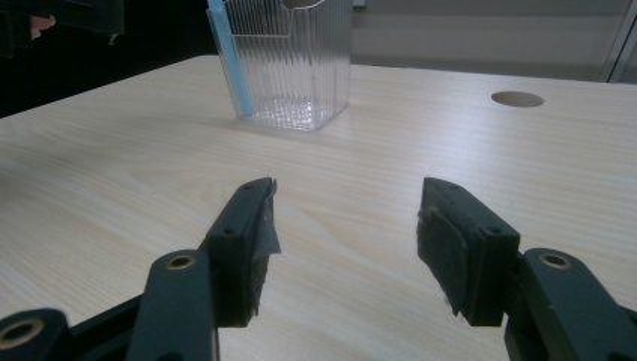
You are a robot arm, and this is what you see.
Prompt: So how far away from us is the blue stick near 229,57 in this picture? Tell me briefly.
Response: Looks like 30.0 cm.

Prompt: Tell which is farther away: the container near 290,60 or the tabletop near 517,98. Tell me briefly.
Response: The tabletop.

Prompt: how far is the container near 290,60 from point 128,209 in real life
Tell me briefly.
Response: The distance is about 16.8 cm.

